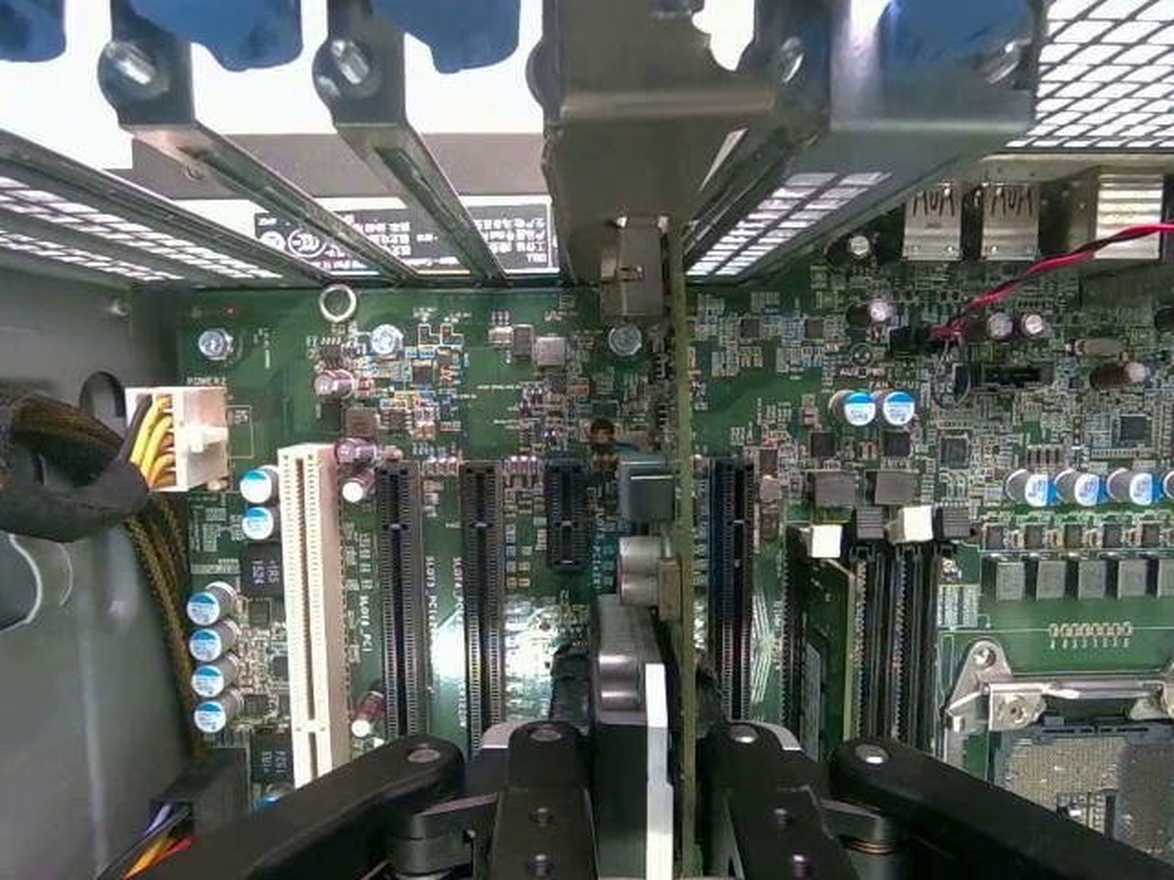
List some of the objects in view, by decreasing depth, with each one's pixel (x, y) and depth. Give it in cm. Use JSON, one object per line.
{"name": "black expansion slot", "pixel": [918, 715], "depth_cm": 18.5}
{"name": "black expansion slot", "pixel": [481, 534], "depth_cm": 18.0}
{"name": "black expansion slot", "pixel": [798, 569], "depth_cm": 17.9}
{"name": "black expansion slot", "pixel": [883, 585], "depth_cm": 17.9}
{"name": "black expansion slot", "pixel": [398, 516], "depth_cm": 17.8}
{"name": "green motherboard", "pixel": [885, 543], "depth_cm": 17.5}
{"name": "black expansion slot", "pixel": [564, 479], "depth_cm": 17.5}
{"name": "black expansion slot", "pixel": [732, 486], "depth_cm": 17.4}
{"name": "white PCI slot", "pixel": [314, 593], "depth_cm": 16.8}
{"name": "white power connector", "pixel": [199, 415], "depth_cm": 16.2}
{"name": "metal slot bracket", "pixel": [360, 68], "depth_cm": 6.7}

